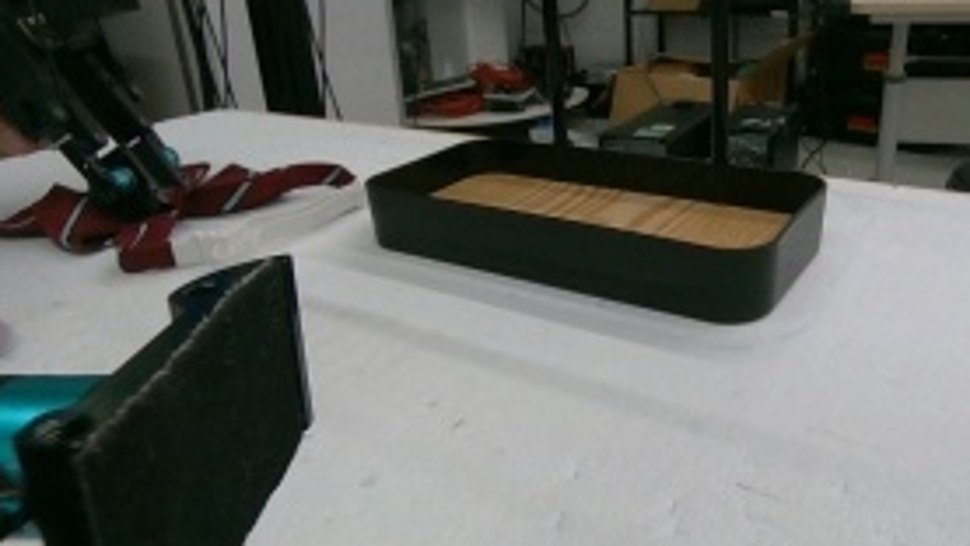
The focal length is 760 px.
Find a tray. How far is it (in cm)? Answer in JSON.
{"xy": [576, 232], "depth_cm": 29.7}
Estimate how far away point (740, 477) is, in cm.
20.1
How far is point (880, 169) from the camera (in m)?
1.767
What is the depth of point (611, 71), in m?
3.427
